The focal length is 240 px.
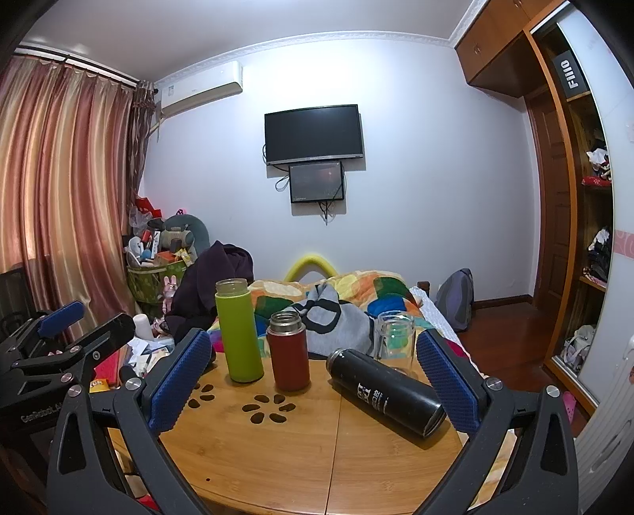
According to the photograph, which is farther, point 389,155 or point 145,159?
point 145,159

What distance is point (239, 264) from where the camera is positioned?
1.200 m

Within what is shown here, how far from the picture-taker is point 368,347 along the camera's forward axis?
60.7 centimetres

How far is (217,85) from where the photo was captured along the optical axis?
158.5 cm

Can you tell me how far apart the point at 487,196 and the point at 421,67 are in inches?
49.91

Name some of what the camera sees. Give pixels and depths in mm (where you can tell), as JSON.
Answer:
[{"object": "lime green bottle", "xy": [239, 331], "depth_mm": 381}, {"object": "clear glass jar", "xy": [394, 342]}, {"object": "black flask", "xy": [386, 392], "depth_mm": 272}, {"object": "dark red flask", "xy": [288, 350], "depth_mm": 353}]

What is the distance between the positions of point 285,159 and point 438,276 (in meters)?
1.550

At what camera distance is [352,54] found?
151.2cm

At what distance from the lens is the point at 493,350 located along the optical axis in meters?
1.236

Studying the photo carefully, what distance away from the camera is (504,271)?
174.8cm

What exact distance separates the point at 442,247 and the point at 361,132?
1.121 metres

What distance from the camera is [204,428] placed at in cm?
26.5

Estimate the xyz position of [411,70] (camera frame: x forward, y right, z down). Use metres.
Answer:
(1.479, 0.861, -1.655)

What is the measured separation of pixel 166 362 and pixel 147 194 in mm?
2621

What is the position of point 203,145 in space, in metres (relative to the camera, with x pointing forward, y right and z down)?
(1.859, -0.966, -1.049)

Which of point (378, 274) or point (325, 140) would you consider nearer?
point (378, 274)

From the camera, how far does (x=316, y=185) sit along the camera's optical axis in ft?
5.787
